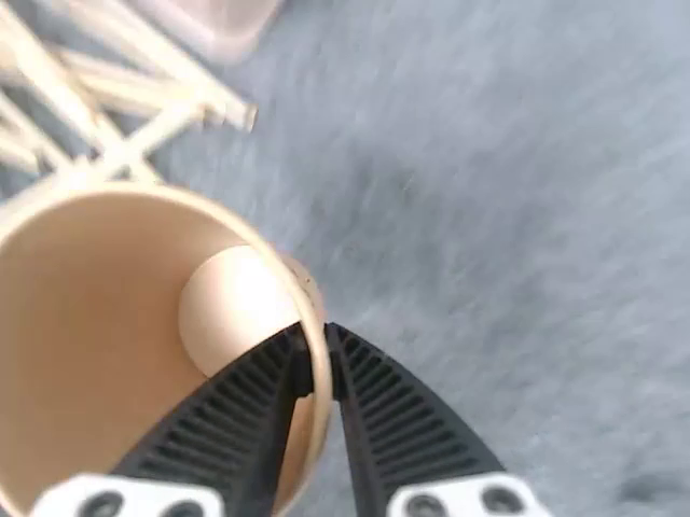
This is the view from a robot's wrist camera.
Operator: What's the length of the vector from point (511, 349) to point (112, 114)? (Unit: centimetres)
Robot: Best guess: 25.3 centimetres.
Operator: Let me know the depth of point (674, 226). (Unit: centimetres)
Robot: 30.8 centimetres.
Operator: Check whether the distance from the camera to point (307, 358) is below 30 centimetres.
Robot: Yes
